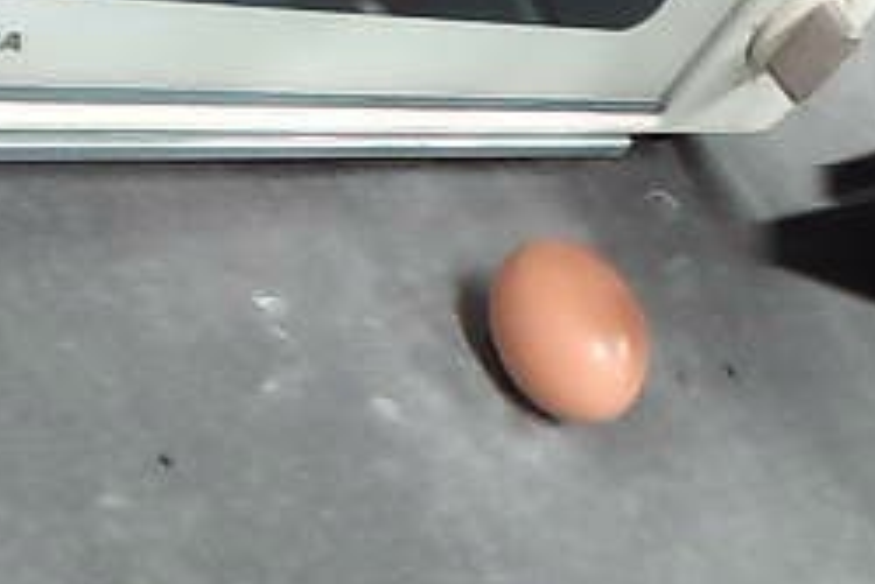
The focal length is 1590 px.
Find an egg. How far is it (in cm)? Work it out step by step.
Location: (572, 333)
Endpoints: (525, 247), (611, 419)
Span in pixels = sqrt((611 - 525)^2 + (419 - 247)^2) = 192 px
True span ≈ 5.8 cm
Distance from the camera = focal length * true span / span in pixels = 1590 * 5.8 / 192 = 48.0 cm
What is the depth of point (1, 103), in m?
0.397
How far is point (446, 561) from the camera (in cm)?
42.5
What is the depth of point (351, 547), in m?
0.410
